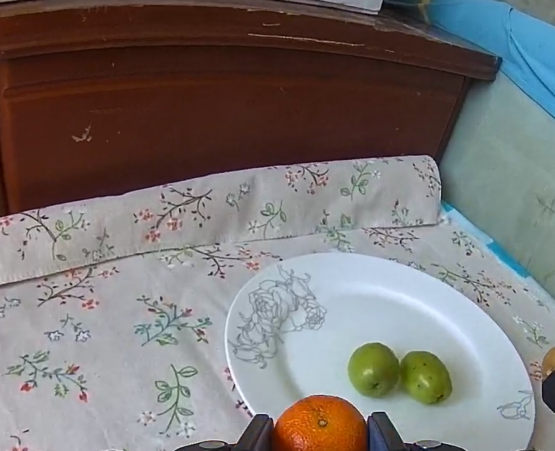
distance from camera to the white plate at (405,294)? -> 13.3 in
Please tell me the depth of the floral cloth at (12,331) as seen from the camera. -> 9.9 in
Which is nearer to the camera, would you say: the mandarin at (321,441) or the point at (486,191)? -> the mandarin at (321,441)
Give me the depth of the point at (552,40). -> 15.1 in
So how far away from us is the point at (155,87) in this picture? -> 12.7 in
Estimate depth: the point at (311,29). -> 13.0 in
